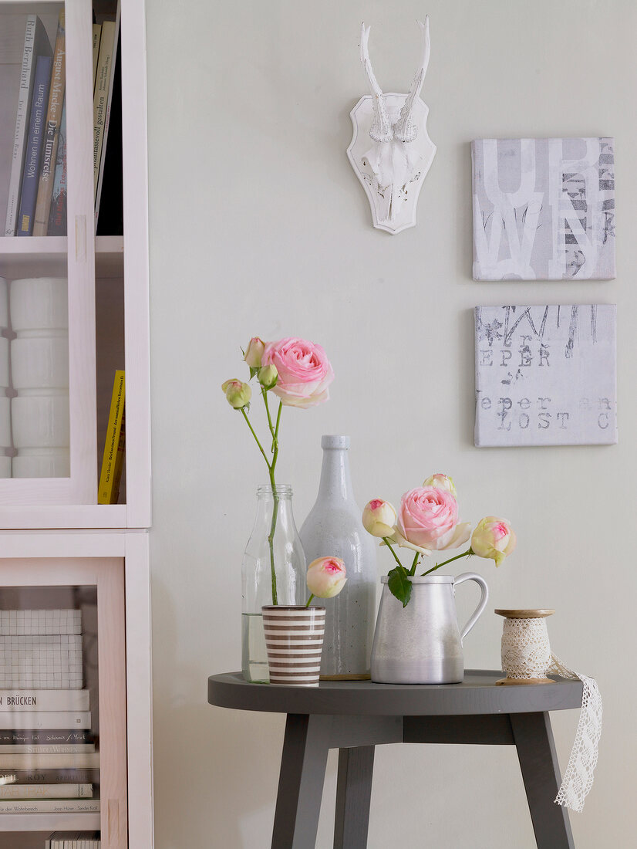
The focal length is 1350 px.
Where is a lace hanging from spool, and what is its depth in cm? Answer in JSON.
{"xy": [540, 665], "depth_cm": 136.5}
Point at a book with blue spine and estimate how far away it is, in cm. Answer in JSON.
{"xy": [34, 146], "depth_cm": 150.6}
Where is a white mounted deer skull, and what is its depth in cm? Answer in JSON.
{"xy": [391, 143], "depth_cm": 163.3}
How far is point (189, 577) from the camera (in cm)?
162.9
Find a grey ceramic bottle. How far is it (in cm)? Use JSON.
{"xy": [358, 559], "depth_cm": 142.9}
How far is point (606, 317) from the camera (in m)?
1.657
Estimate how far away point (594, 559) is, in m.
1.650
